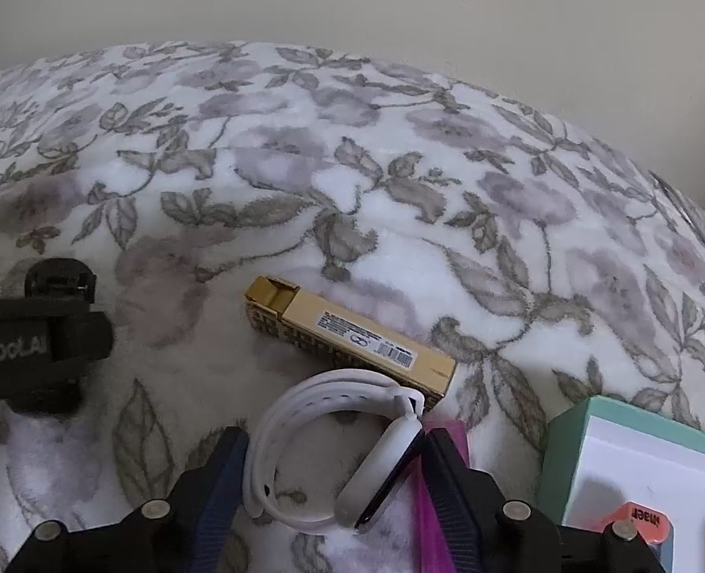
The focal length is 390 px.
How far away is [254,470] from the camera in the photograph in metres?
0.112

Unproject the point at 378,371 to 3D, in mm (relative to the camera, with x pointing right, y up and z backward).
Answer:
(9, -30, -133)

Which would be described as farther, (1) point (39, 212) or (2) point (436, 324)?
(1) point (39, 212)

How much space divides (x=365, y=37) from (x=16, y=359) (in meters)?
0.391

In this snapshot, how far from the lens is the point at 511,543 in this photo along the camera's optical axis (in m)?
0.062

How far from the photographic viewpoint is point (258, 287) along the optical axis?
145 mm

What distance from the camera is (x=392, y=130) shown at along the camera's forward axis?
251 mm

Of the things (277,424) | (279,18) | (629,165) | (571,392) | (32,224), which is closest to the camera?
(277,424)

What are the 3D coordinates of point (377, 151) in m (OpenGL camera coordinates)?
(0.016, 0.085, -0.234)

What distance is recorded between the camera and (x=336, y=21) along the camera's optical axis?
329 mm

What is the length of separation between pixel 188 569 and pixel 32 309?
0.094 m

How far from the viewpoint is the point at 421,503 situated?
0.117 metres

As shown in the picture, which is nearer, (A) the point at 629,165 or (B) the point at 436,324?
(B) the point at 436,324

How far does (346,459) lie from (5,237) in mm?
245

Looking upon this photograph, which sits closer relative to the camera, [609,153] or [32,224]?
[32,224]

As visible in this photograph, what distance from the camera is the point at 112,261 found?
168 mm

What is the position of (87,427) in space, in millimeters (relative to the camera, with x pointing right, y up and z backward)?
(-106, -53, -120)

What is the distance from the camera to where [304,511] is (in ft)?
0.379

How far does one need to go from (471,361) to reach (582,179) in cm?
20.2

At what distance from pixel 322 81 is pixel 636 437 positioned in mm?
323

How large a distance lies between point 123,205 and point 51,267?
67 millimetres

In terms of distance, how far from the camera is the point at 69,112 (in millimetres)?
264

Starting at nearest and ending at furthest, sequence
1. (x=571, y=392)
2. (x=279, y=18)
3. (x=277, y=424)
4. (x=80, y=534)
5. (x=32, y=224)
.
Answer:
1. (x=80, y=534)
2. (x=277, y=424)
3. (x=571, y=392)
4. (x=32, y=224)
5. (x=279, y=18)
